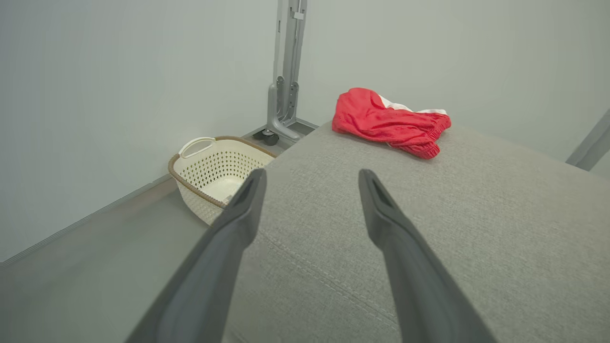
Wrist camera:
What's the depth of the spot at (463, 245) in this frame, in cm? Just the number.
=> 23.6
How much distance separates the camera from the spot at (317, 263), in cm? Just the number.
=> 22.9
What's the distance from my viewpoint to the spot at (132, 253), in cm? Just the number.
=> 52.6
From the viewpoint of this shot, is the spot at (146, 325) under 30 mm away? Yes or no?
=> no
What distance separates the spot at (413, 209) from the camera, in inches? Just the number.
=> 10.6
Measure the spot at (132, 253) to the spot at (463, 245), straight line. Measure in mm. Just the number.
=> 648
